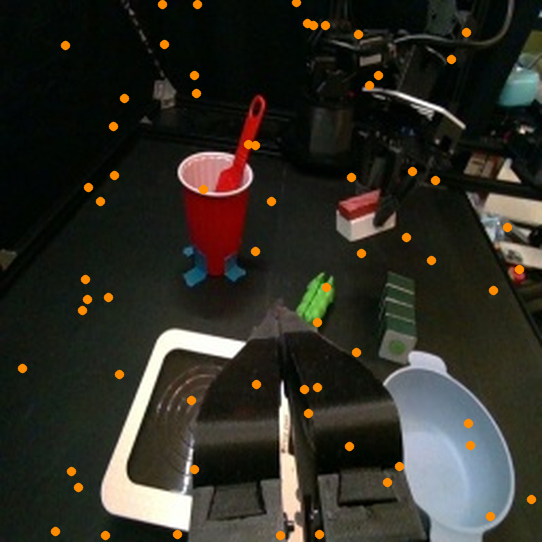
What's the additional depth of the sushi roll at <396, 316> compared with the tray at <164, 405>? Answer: 0.069 m
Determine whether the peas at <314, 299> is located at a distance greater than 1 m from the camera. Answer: no
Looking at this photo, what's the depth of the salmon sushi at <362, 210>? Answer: 0.394 m
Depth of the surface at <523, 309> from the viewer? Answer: 0.510 m
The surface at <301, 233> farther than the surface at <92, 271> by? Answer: 0.095 m
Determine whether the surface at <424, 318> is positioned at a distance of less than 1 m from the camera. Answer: yes
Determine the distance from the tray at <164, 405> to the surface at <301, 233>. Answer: 0.328 m
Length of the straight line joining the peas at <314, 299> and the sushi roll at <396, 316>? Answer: 0.107 m
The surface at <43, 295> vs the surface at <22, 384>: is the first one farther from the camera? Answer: yes
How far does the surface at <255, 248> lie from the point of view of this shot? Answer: 0.549 m
